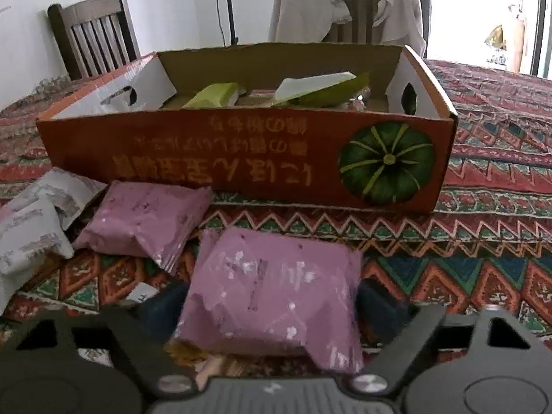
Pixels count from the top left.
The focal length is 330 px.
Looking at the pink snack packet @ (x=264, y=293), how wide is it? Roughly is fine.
6 centimetres.

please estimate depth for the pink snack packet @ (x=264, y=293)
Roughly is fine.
12 centimetres.

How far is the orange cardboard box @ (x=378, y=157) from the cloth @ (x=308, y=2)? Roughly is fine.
105 centimetres.

